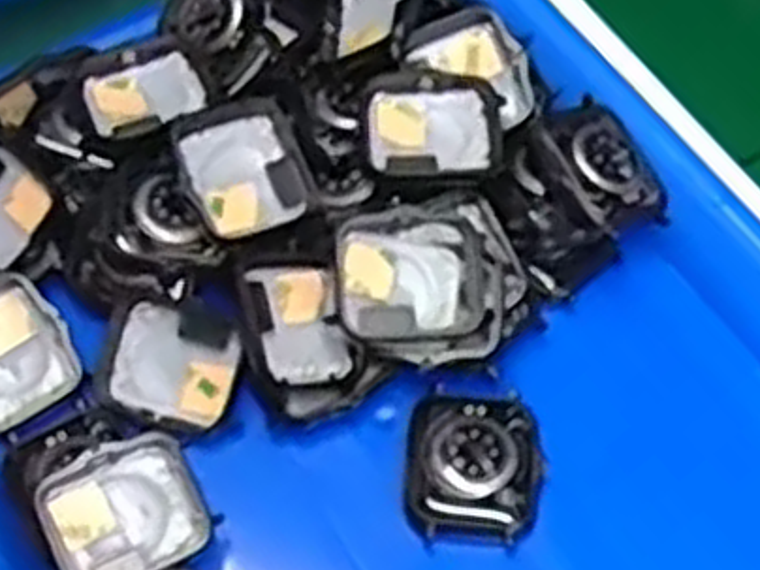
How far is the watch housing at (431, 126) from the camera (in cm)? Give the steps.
Endpoints: (362, 129), (502, 129)
Actual span ≈ 4.4 cm
Span in the image = 502 − 362 = 140 px
Focal length ≈ 1310 px
Distance = focal length × actual span / span in the image = 1310 × 4.4 / 140 = 41.2 cm
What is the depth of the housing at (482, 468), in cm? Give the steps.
Endpoints: (475, 395), (475, 540)
Actual span ≈ 4.2 cm
Span in the image = 540 − 395 = 145 px
Distance = focal length × actual span / span in the image = 1310 × 4.2 / 145 = 37.9 cm
